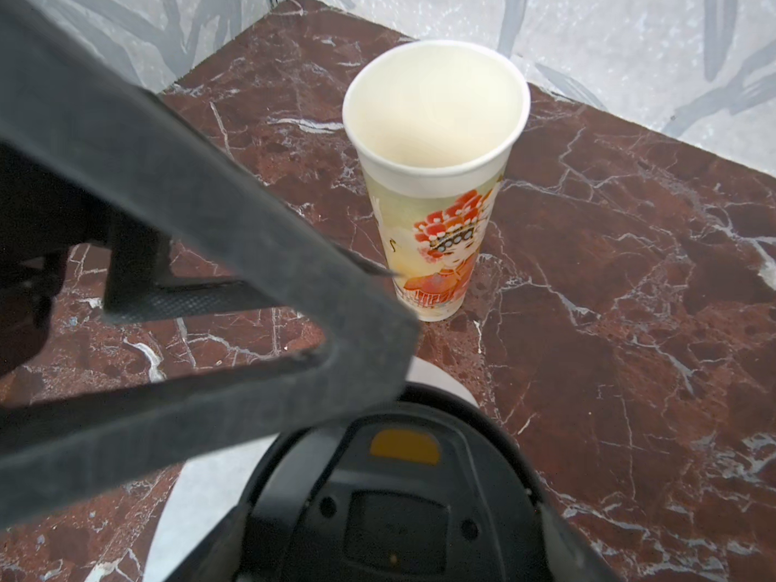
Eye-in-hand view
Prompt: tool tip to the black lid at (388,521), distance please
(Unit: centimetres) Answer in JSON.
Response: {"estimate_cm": 1.0}

